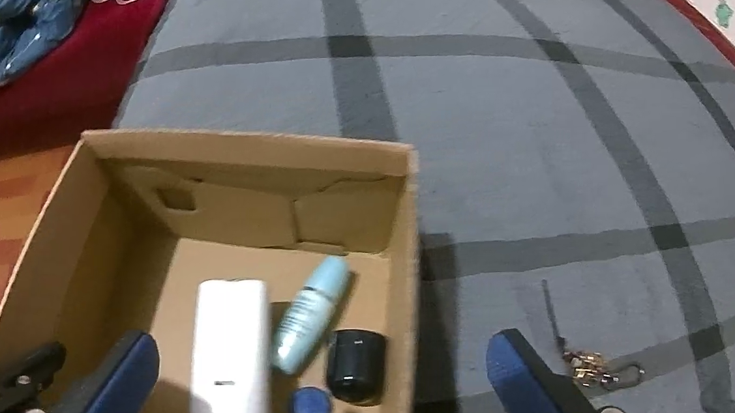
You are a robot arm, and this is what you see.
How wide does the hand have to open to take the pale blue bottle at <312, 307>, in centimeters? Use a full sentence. The real-world width of the pale blue bottle at <312, 307> is close to 2.8 cm.
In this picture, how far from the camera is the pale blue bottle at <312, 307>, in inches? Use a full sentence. The distance from the camera to the pale blue bottle at <312, 307> is 10.0 in.
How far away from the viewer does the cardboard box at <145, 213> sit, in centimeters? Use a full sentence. Relative to the camera, the cardboard box at <145, 213> sits at a depth of 29.6 cm.
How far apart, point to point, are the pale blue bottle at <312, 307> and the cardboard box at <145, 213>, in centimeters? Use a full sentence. The estimated distance from the cardboard box at <145, 213> to the pale blue bottle at <312, 307> is 15.2 cm.
